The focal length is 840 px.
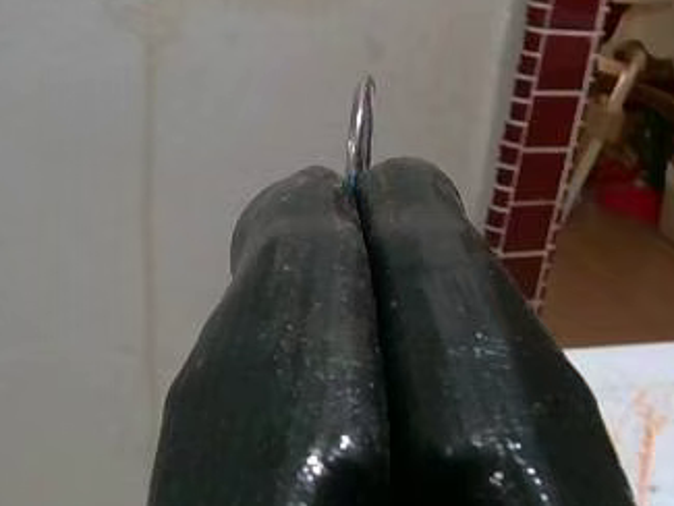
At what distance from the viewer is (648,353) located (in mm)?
378

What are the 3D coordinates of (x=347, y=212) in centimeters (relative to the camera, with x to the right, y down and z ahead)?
(0.1, -0.4, 8.5)

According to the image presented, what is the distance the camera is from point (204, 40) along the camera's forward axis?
60.7 cm

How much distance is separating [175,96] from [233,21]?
0.237 ft

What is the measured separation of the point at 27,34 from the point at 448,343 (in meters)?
0.574

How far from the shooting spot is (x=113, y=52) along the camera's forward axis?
592 mm

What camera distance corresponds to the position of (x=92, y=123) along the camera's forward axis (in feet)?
2.015

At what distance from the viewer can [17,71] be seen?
22.81 inches

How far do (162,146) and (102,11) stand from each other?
11.4cm

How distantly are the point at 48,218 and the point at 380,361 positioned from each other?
618mm

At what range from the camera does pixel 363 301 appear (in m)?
0.071

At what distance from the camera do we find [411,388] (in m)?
0.065

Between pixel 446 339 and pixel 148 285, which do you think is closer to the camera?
pixel 446 339

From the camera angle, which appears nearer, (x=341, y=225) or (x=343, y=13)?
(x=341, y=225)

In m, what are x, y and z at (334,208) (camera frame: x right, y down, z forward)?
(0.000, -0.005, 0.085)

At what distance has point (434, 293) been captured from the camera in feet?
0.232

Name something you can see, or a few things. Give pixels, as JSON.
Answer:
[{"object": "thin metal key ring", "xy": [357, 131]}]

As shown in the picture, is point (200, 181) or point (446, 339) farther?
point (200, 181)
